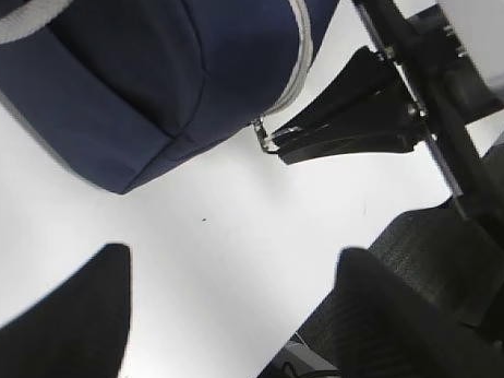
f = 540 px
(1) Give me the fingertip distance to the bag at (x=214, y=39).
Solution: 9.3 cm
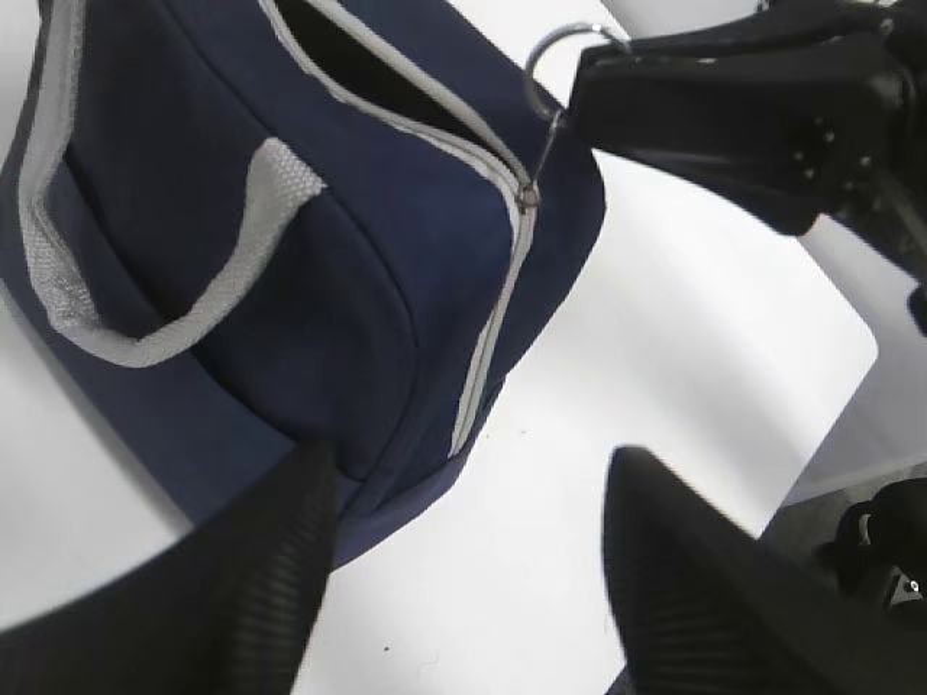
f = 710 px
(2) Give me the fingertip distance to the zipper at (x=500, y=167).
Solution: 11.3 cm
